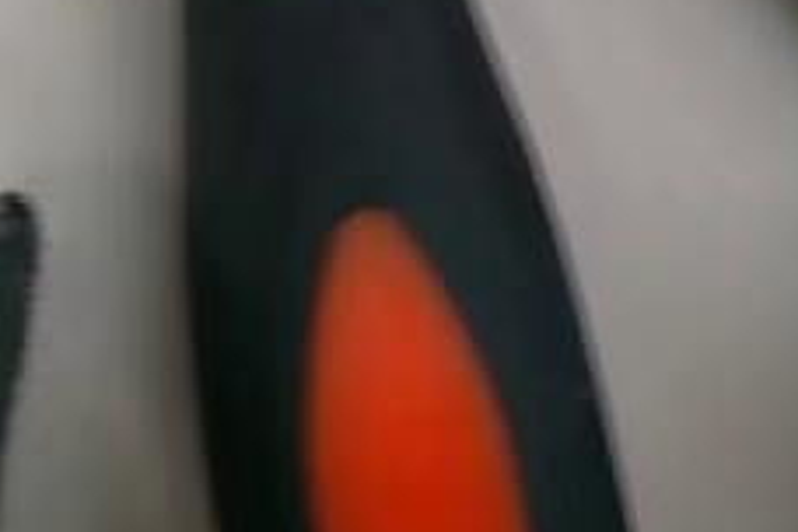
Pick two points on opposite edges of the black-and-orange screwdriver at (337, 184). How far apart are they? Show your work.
Physical size ≈ 2.2 cm
Opposite edges: (187, 209), (526, 154)
Apparent size = √((526 - 187)² + (209 - 154)²) = 343 px
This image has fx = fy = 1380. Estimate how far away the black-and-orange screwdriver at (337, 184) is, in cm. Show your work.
Depth = focal length × physical size / apparent size = 1380 × 2.2 / 343 = 8.9 cm
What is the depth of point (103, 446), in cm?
9.9
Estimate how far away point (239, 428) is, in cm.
8.6
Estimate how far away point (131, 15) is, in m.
0.108
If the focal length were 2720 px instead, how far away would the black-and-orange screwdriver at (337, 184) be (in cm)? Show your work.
Depth = focal length × physical size / apparent size = 2720 × 2.2 / 343 = 17.4 cm
